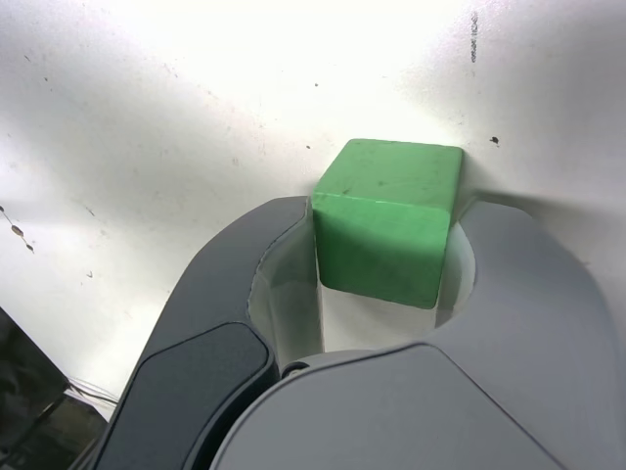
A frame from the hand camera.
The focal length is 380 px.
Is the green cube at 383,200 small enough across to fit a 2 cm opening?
no
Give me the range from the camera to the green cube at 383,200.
10.2 cm
